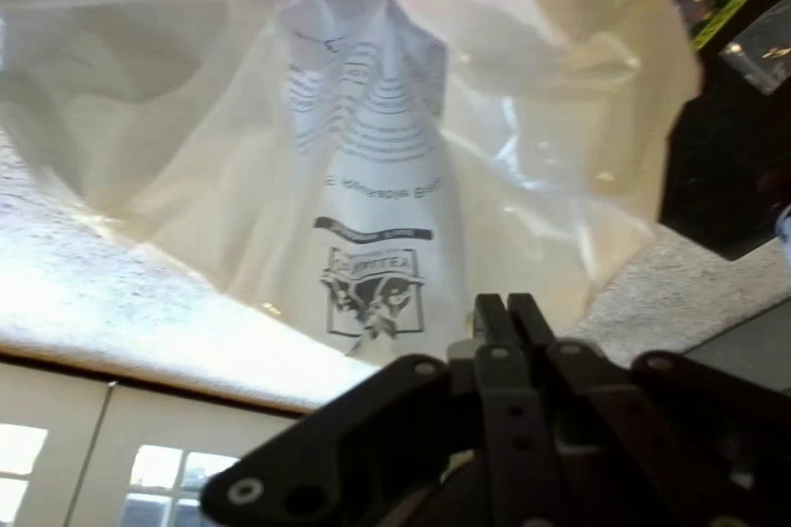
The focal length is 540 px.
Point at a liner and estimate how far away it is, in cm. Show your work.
Location: (545, 182)
Edges: (40, 182), (663, 182)
Span in pixels = 663 - 40 = 623 px
Actual span ≈ 21.3 cm
Distance from the camera = focal length · actual span / span in pixels = 540 · 21.3 / 623 = 18.5 cm
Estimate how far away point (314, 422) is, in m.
0.10
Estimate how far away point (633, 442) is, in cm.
8.9
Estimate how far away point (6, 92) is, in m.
0.15
